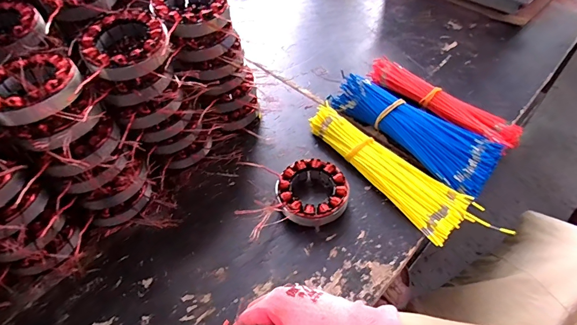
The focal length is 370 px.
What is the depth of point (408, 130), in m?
0.503
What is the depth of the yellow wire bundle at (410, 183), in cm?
48.3
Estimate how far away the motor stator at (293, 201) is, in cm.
46.1
